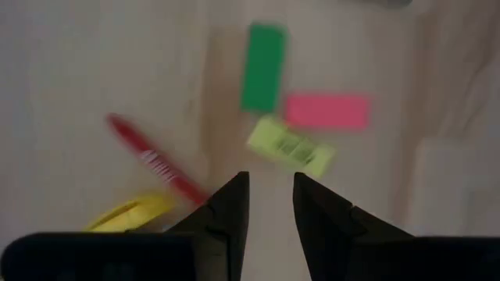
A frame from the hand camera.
1. Scanning this photo from top to bottom, which do you reach first, the red crayon or the green eraser at pixel 268,35?
the green eraser
2. Relative to the red crayon, is steering to the left a move away from or toward it?
toward
3. If the robot grabbed the green eraser at pixel 268,35 when it meant to grab the red crayon, did it err to the left or right?
right
